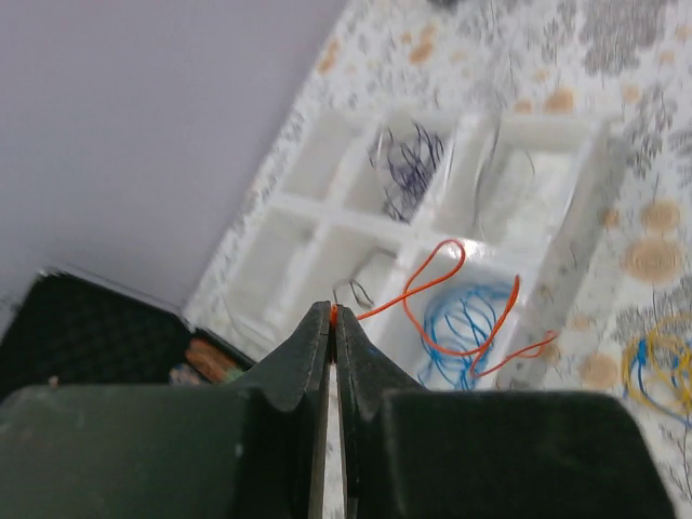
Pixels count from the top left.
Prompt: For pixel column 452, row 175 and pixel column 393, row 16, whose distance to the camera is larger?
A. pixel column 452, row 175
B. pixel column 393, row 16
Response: B.

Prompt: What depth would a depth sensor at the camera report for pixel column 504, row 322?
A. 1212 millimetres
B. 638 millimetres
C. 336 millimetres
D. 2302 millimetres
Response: C.

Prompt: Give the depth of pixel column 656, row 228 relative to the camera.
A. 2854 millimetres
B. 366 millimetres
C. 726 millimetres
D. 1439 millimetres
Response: B.

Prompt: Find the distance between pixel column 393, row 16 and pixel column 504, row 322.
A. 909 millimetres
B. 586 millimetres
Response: B.

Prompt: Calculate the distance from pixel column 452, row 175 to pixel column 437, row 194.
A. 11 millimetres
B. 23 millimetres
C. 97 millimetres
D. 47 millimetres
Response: B.

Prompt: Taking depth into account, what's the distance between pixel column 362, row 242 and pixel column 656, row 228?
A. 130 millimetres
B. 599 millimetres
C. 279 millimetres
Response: C.

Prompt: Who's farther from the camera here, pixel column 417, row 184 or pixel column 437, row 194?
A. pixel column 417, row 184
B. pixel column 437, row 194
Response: A.

